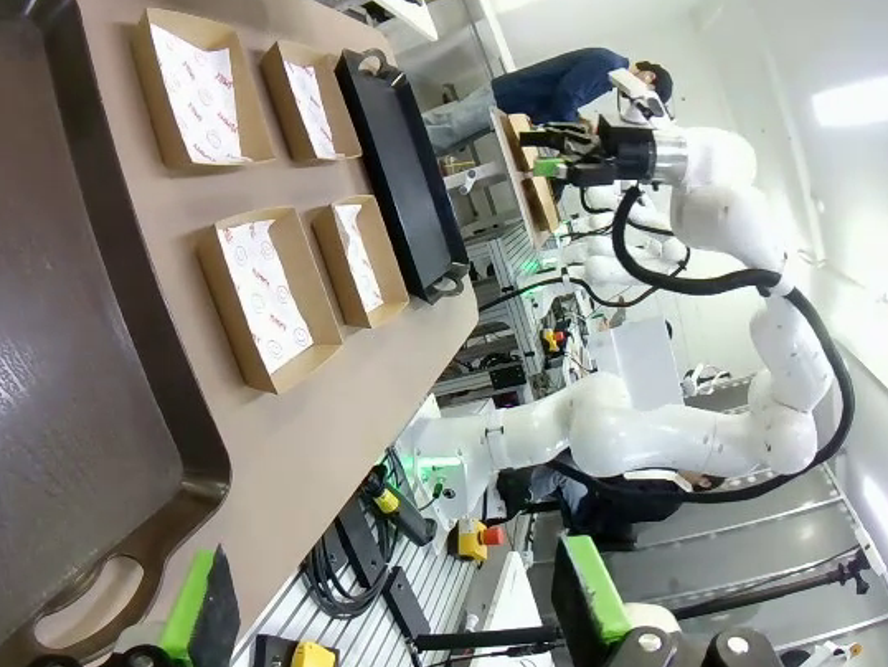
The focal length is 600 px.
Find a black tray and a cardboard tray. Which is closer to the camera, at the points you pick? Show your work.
Black tray: at (431, 212), depth ~ 100.2 cm
Cardboard tray: at (288, 235), depth ~ 55.6 cm
Comparison: 55.6 < 100.2
Answer: cardboard tray
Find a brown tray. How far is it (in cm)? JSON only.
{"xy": [56, 446], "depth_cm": 29.2}
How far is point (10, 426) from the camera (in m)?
0.266
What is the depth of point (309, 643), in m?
0.636
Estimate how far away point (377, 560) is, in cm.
87.0
